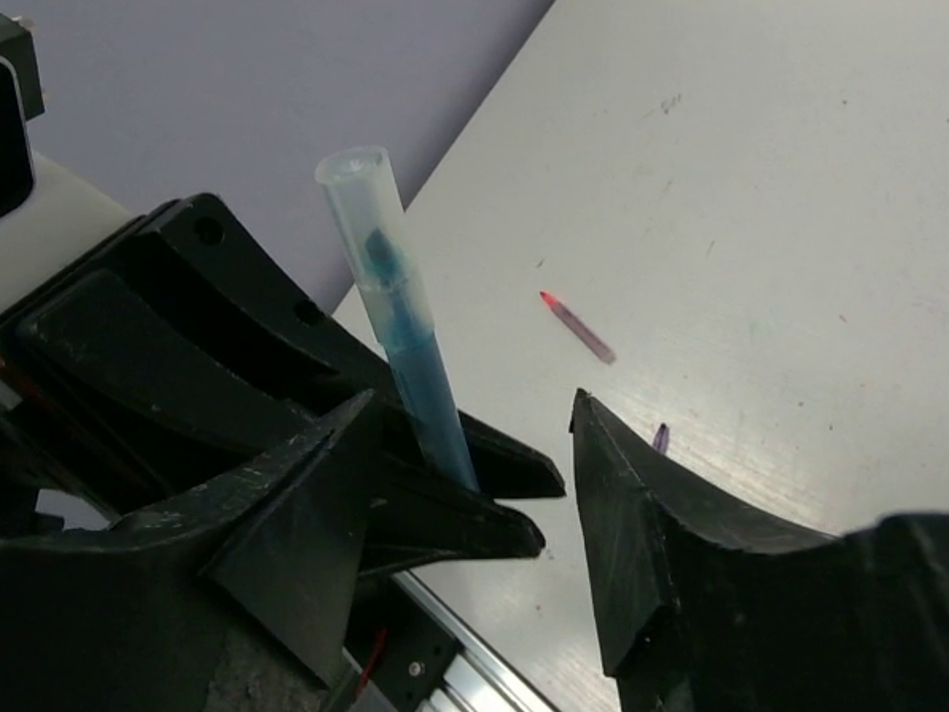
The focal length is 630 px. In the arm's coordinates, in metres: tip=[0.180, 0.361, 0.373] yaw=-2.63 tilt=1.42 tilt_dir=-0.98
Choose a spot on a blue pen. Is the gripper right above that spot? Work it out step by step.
Blue pen: at (357, 177)
Where the gripper would land: (472, 410)
Error right in the picture ≈ 0.013 m, ignoring height (the point only appears left of the landing spot because of the viewpoint)
Error up in the picture ≈ 0.017 m
Picture right, in the arm's axes = (cos(yaw), sin(yaw)) = (cos(-2.63), sin(-2.63)) = (-0.872, -0.490)
Picture up, in the arm's axes = (-sin(yaw), cos(yaw)) = (0.490, -0.872)
Move = error right · picture right + error up · picture up = 0.013 · (-0.872, -0.490) + 0.017 · (0.490, -0.872) = (-0.003, -0.021) m
Goal = tip + move = (0.180, 0.361) + (-0.003, -0.021) = (0.177, 0.340) m
Distance to move = √((-0.003)² + (-0.021)²) = 0.021 m
Lined up (within 0.02 m)? 0.021 ≥ 0.02, so no
